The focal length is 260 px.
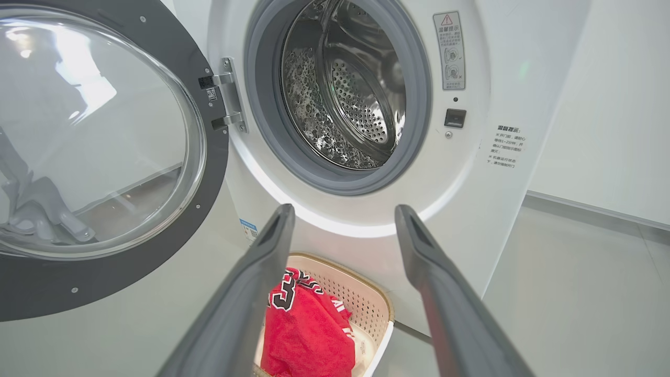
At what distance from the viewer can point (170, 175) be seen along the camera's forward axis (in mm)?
408

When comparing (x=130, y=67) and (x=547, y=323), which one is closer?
(x=130, y=67)

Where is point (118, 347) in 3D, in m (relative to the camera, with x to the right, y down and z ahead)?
(-0.447, 0.336, 0.518)

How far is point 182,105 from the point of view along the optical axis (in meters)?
0.396

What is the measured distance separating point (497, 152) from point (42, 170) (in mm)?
514

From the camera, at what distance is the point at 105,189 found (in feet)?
1.119

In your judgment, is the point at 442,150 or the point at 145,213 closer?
the point at 442,150

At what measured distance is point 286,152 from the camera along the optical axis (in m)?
0.481

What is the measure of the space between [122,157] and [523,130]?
48.8 cm

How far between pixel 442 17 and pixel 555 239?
0.782m

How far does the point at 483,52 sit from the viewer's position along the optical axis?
23.8cm

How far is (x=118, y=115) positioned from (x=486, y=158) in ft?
1.517

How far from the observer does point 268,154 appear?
50.0 cm

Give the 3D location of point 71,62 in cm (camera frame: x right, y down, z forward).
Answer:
(-30.8, -14.8, 28.9)

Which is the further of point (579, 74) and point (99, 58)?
point (579, 74)

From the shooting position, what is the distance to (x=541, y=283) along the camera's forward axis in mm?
603

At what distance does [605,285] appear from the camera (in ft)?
1.915

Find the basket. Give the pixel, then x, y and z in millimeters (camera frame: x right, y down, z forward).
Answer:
[366, 293], at (63, 194, 472)

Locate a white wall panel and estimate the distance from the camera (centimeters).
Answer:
(602, 104), 60.6 centimeters
